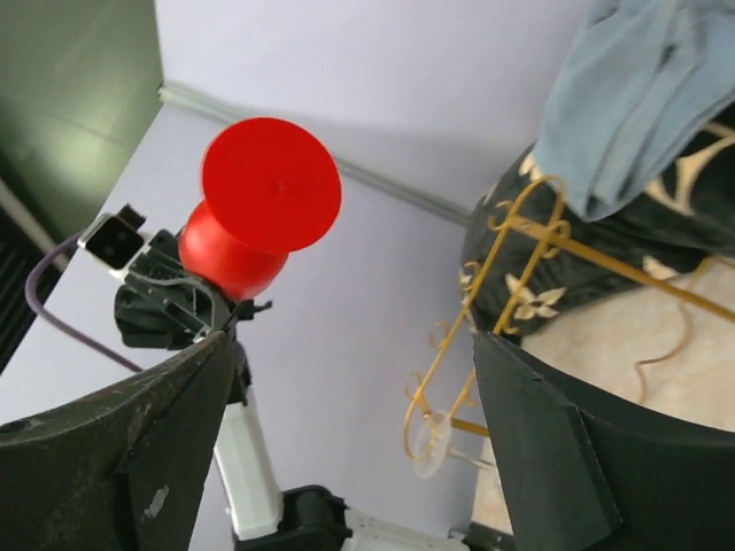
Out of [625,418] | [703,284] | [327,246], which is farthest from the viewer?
[327,246]

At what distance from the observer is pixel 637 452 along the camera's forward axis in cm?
6.3

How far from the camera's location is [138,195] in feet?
3.153

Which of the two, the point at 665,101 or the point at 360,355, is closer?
the point at 665,101

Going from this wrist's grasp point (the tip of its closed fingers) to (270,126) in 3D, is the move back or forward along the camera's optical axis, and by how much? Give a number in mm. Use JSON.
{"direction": "forward", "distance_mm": 89}

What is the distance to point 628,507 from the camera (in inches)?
2.59

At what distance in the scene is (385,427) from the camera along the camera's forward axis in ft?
3.165

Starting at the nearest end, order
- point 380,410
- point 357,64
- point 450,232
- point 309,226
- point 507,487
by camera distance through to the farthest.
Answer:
point 507,487, point 309,226, point 357,64, point 380,410, point 450,232

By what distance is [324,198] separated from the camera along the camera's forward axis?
24.7 centimetres

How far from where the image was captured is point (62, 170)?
6.476 ft

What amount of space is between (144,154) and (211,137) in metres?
0.154

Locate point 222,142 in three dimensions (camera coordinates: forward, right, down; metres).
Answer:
(0.230, -0.074, -0.070)

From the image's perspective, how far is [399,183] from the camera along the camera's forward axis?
1.143 meters

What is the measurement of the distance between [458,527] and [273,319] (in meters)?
0.589

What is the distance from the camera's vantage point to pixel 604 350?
733mm

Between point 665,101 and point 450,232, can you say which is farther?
point 450,232

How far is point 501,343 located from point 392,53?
81.2 centimetres

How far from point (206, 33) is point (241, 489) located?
2.720 ft

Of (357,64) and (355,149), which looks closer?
(357,64)

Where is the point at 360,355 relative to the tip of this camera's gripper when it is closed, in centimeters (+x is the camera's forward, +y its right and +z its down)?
(84.7, -1.2, 14.8)

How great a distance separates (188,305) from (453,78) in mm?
665

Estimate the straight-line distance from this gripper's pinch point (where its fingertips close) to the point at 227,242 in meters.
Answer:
0.181

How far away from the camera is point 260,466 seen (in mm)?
545

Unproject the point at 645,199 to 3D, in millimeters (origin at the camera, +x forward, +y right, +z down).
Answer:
(572, 358, -103)

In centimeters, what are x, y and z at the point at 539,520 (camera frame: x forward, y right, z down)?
(9.8, 3.8, 5.3)

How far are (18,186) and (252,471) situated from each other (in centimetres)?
236.8

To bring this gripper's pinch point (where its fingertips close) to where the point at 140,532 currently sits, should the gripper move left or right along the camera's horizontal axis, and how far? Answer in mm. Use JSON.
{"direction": "left", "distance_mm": 40}
